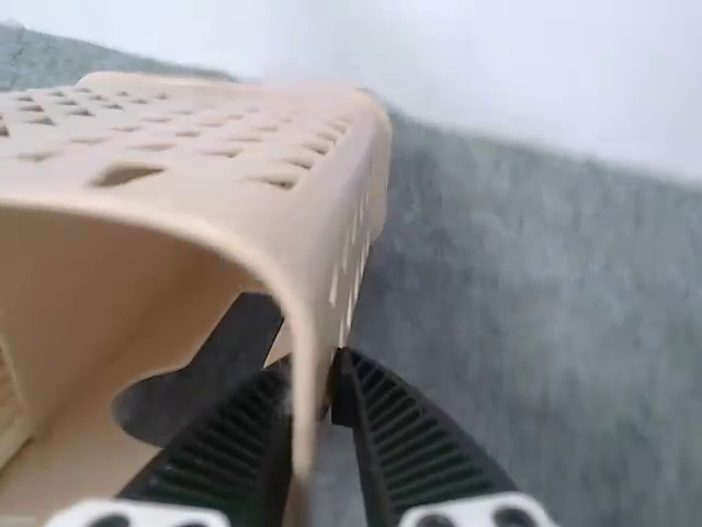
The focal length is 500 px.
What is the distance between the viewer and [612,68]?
8.77 inches

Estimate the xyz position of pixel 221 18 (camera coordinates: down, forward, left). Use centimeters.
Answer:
(-13.8, 28.7, 7.1)

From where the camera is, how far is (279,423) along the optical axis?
0.098 metres

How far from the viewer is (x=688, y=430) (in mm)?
188

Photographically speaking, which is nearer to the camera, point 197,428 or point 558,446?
point 197,428

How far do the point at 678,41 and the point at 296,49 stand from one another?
0.185m

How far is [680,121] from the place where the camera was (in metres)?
0.226

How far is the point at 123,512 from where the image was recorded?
2.80 inches

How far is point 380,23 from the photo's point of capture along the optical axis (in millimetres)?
253

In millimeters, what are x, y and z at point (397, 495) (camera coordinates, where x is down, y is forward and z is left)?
(38, 81, -8)

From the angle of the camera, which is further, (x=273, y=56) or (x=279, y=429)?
(x=273, y=56)

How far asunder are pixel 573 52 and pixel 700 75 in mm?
52

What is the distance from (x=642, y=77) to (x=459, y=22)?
0.278 feet

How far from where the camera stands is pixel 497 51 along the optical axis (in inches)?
9.38

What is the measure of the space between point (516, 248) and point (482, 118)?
0.078 meters

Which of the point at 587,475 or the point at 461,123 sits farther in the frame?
the point at 461,123

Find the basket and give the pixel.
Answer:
[317, 220]

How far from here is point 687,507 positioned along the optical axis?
17.5 cm
